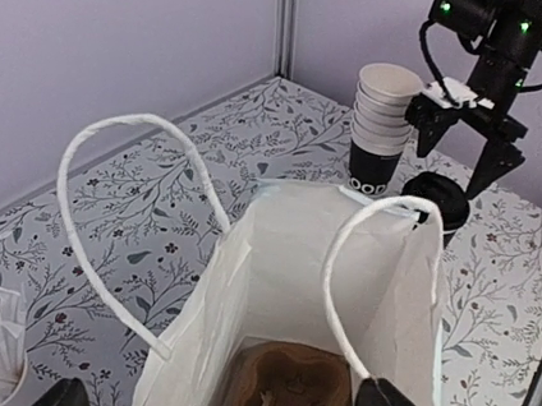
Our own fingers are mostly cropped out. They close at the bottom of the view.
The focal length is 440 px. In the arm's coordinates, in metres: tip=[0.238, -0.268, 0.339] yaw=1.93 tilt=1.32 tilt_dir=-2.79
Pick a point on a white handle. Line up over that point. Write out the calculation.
White handle: pixel (387, 202)
Going straight down, the gripper lands: below the picture
Gap right in the picture ≈ 0.104 m
Gap up in the picture ≈ 0.152 m
Picture right, in the arm's axes = (cos(yaw), sin(yaw)) = (cos(1.93), sin(1.93)) = (-0.352, 0.936)
Picture up, in the arm's axes = (-sin(yaw), cos(yaw)) = (-0.936, -0.352)
Move = gap right × picture right + gap up × picture up = 0.104 × (-0.352, 0.936) + 0.152 × (-0.936, -0.352) = (-0.179, 0.044) m
New position = tip + move = (0.238, -0.268) + (-0.179, 0.044) = (0.059, -0.224) m
Length of the move = √((-0.179)² + 0.044²) = 0.184 m
Lined up before moving (within 0.02 m)? 0.184 ≥ 0.02, so no
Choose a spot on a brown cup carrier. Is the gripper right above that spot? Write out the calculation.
Brown cup carrier: pixel (292, 398)
Going straight down, the gripper lands: below the picture
Gap right in the picture ≈ 0.076 m
Gap up in the picture ≈ 0.128 m
Picture right, in the arm's axes = (cos(yaw), sin(yaw)) = (cos(1.93), sin(1.93)) = (-0.352, 0.936)
Picture up, in the arm's axes = (-sin(yaw), cos(yaw)) = (-0.936, -0.352)
Move = gap right × picture right + gap up × picture up = 0.076 × (-0.352, 0.936) + 0.128 × (-0.936, -0.352) = (-0.147, 0.026) m
New position = tip + move = (0.238, -0.268) + (-0.147, 0.026) = (0.091, -0.242) m
Length of the move = √((-0.147)² + 0.026²) = 0.149 m
Lined up (within 0.02 m)? 0.149 ≥ 0.02, so no
